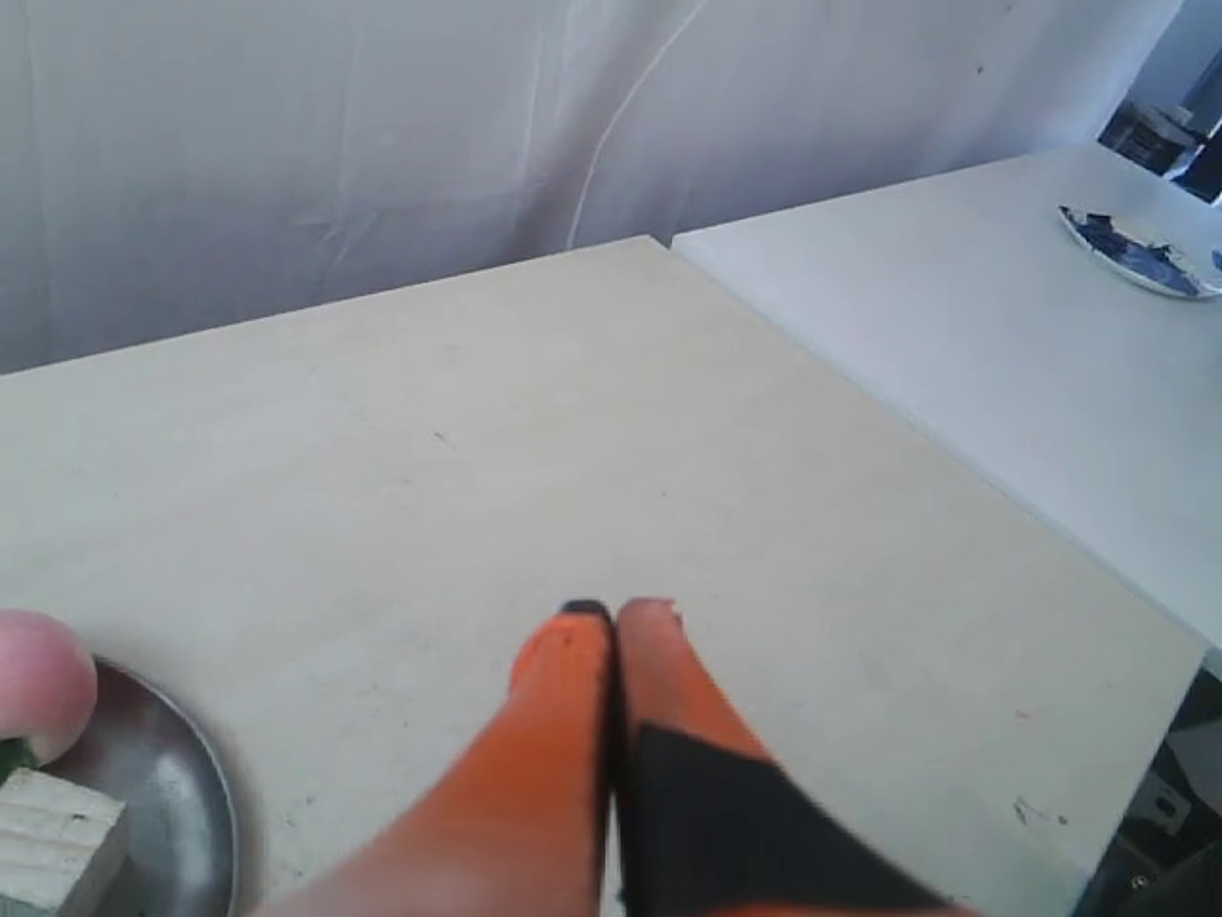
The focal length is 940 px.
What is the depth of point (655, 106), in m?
1.119
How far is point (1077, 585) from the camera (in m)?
0.827
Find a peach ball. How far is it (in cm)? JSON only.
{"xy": [39, 681], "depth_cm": 43.8}
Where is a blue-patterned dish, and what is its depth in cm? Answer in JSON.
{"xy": [1138, 253], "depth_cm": 156.2}
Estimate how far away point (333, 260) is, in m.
0.943
